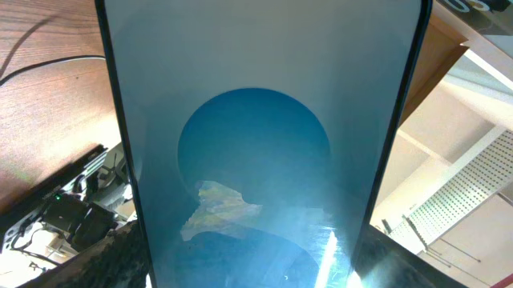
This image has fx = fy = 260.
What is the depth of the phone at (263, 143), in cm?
7.6
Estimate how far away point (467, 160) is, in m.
2.688
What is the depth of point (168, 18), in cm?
6.4
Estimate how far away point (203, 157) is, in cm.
7.8
